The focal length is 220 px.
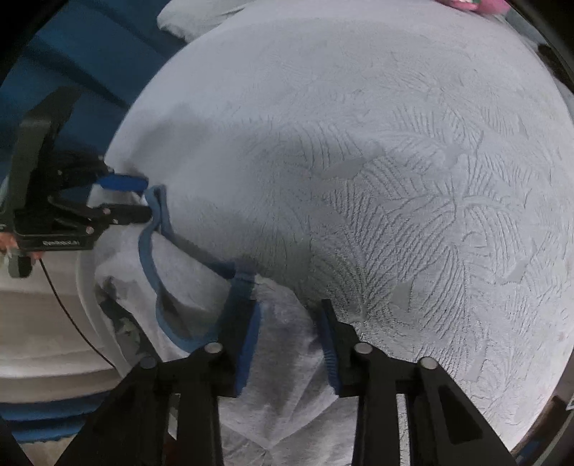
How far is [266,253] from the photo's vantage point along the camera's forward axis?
14.7 cm

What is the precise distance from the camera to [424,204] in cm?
11.7

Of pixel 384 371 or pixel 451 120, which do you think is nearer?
pixel 384 371

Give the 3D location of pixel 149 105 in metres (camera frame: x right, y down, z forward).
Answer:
(-0.239, -0.246, 0.267)

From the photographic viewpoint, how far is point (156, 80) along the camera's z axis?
299 millimetres

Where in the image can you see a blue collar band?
(150, 265)

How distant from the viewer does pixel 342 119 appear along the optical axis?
5.57 inches

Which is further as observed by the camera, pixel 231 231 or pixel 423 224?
pixel 231 231

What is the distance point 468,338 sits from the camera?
9.8cm

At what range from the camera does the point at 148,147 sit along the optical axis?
0.747 ft

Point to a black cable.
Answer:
[70, 318]

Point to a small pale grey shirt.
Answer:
(287, 394)

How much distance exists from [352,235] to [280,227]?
4.7 centimetres

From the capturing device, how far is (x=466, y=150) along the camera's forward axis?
10.9 cm

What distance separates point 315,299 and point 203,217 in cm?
10.8

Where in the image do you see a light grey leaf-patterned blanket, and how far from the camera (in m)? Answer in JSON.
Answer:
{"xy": [394, 179], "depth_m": 0.125}

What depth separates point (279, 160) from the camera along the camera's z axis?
0.499 ft

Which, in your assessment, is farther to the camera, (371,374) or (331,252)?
(331,252)

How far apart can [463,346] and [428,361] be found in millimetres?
74

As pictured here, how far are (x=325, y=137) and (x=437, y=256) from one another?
0.110m

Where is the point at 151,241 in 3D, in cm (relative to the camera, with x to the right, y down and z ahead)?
(-11.1, -0.5, 15.6)
